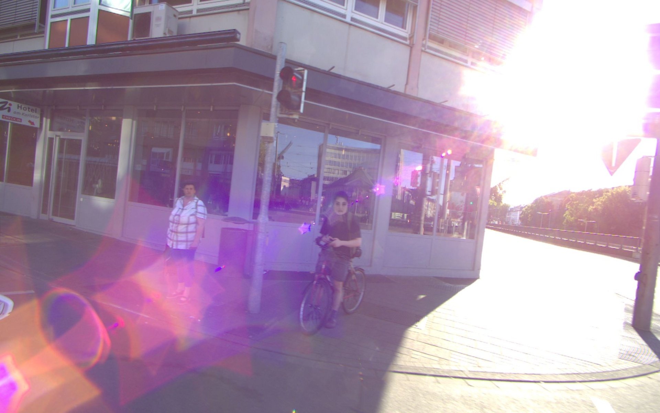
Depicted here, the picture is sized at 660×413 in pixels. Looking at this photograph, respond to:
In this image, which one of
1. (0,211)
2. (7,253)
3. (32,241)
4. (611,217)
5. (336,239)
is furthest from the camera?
(611,217)

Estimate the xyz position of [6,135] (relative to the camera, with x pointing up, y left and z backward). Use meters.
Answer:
(2.36, 9.92, -10.34)

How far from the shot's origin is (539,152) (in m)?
8.53

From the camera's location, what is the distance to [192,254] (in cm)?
458

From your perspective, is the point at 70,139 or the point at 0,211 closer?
the point at 70,139

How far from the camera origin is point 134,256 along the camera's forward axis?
6709 millimetres

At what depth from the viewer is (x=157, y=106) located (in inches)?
294

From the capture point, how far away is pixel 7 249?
19.8 feet

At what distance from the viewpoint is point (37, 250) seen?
623 cm

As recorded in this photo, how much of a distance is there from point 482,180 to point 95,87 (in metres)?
9.29

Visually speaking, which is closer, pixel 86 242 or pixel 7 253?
pixel 7 253

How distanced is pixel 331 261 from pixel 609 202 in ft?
313

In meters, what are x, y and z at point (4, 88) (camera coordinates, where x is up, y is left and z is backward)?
(2.90, 7.76, -8.07)

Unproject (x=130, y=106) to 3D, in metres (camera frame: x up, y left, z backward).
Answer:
(2.40, 4.60, -7.76)

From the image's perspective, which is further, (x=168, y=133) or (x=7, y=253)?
(x=168, y=133)

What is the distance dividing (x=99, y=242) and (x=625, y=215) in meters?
97.8

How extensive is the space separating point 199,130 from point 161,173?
17.2ft

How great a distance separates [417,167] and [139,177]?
9665 mm

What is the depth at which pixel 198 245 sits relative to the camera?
4568 mm

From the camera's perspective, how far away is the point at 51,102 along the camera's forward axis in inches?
337

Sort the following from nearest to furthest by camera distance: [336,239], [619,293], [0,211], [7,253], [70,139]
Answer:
[336,239] < [7,253] < [70,139] < [0,211] < [619,293]

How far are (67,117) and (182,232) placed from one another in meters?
9.12

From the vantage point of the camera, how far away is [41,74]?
7.23m
